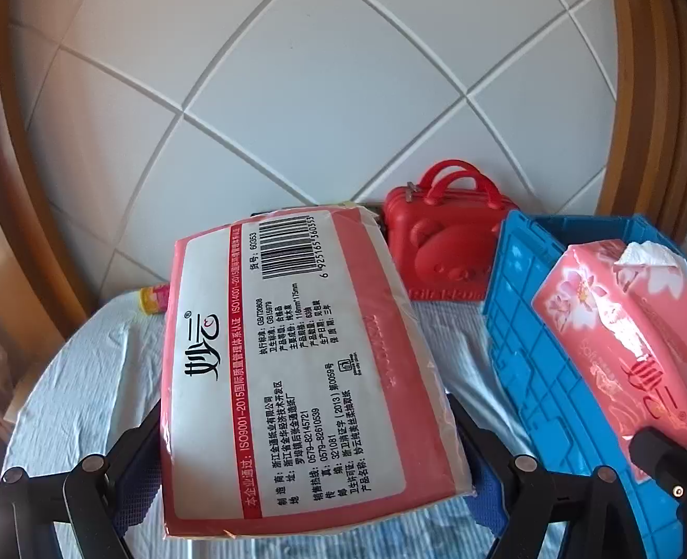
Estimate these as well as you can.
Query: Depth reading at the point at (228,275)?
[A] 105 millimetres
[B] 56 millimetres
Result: A
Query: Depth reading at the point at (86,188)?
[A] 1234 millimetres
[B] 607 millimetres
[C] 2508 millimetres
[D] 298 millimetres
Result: B
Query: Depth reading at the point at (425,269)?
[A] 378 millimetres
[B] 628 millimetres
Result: B
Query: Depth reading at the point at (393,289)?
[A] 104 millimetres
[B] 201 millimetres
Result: A
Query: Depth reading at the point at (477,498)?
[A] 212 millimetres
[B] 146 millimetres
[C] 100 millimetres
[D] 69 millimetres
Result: D
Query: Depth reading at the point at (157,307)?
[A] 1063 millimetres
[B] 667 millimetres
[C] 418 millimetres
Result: B
